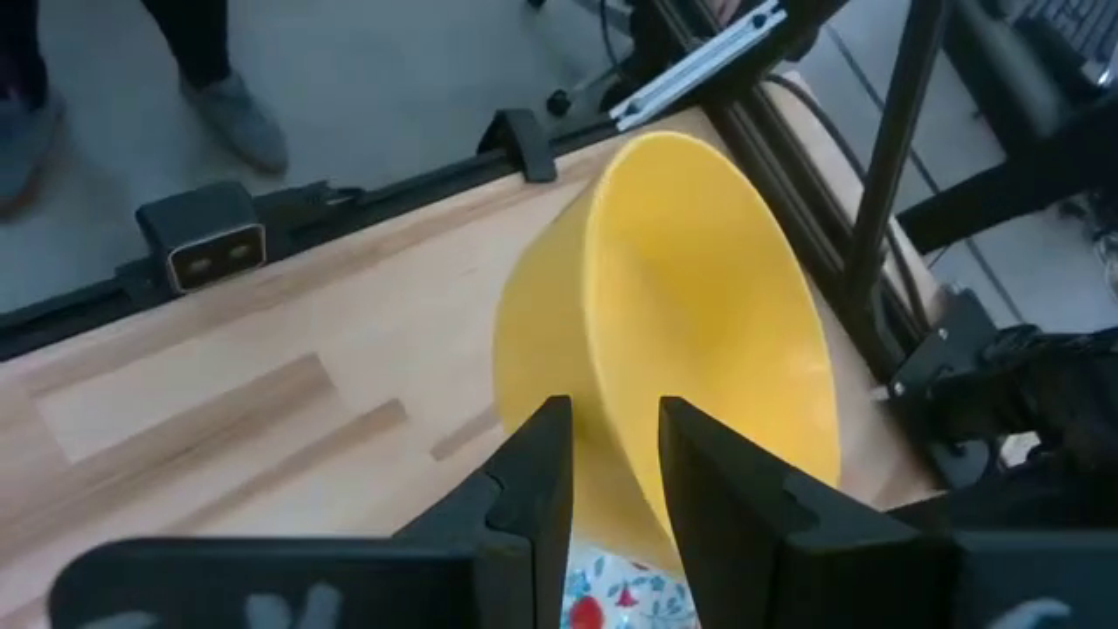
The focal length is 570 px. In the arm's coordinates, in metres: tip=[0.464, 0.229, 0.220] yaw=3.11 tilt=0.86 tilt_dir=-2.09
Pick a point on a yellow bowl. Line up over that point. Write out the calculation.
Yellow bowl: at (657, 306)
Spot straight below the gripper: (616, 413)
Offset right in the image ≈ 0.050 m
Offset up in the image ≈ 0.051 m
Image right, in the arm's axes = (cos(yaw), sin(yaw)) = (cos(3.11), sin(3.11)) = (-1.000, 0.032)
Image up, in the arm's axes = (-sin(yaw), cos(yaw)) = (-0.032, -1.000)
Move = offset right × image right + offset up × image up = 0.050 × (-1.000, 0.032) + 0.051 × (-0.032, -1.000) = (-0.052, -0.049) m
New position = tip + move = (0.464, 0.229) + (-0.052, -0.049) = (0.412, 0.180) m
Distance to move = √((-0.052)² + (-0.049)²) = 0.071 m
Lined up before the move (within 0.02 m)? 0.071 ≥ 0.02, so no
